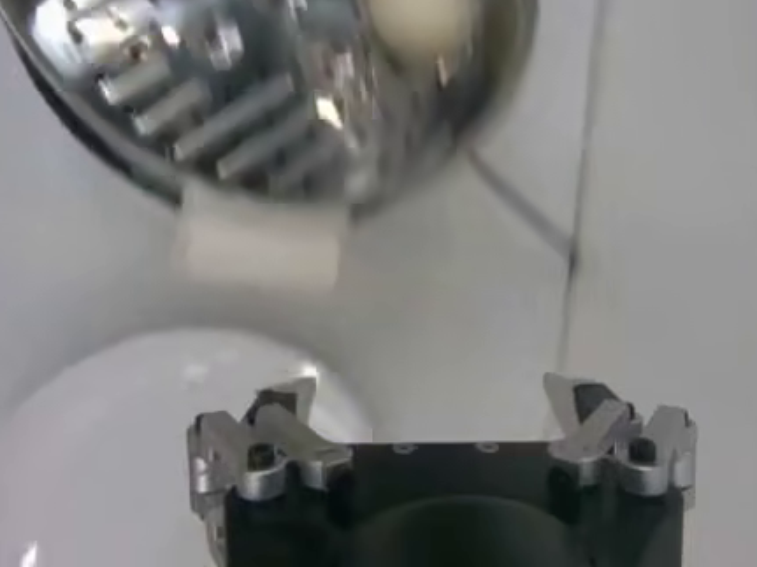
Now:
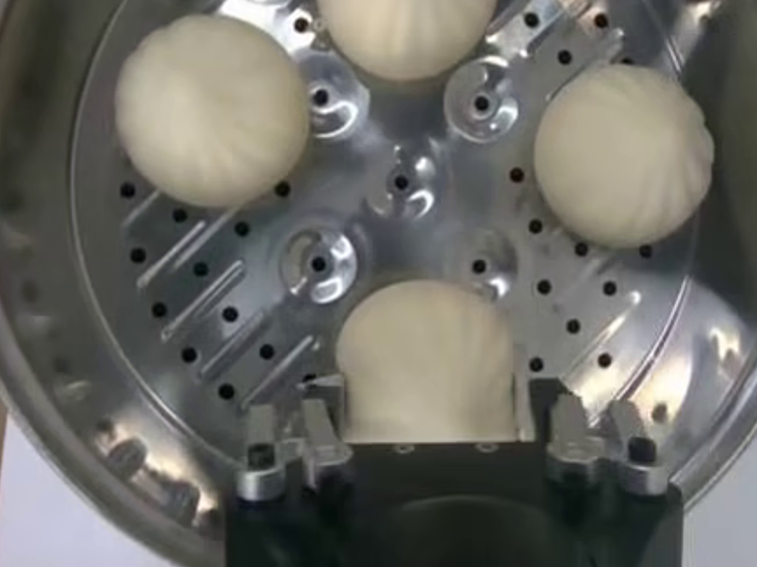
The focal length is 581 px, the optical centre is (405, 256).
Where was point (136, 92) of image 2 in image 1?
out of view
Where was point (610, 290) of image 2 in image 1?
[413, 98]
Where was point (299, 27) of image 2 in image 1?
out of view
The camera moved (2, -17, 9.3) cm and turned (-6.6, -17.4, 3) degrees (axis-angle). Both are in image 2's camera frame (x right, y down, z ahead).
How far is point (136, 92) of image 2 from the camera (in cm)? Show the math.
In image 1: out of view, so can't triangulate
Estimated depth ≈ 20.6 cm
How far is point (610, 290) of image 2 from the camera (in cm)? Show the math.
In image 1: (413, 98)
Lens distortion: small
Corrected for the turn = (413, 98) rotated by (6.6, 17.4, -3) degrees = (589, 8)
Disparity in y = 8 - 290 = -282 px
Pixels from centre = 8 - 256 = -248 px
Depth = (focal length × move down - pixels from centre × move ahead) / disparity = (581 × (-17) - (-248) × 9.3) / (-282) = (-9877 - (-2306.4)) / (-282) = -7570.6 / (-282) = 26.8 cm
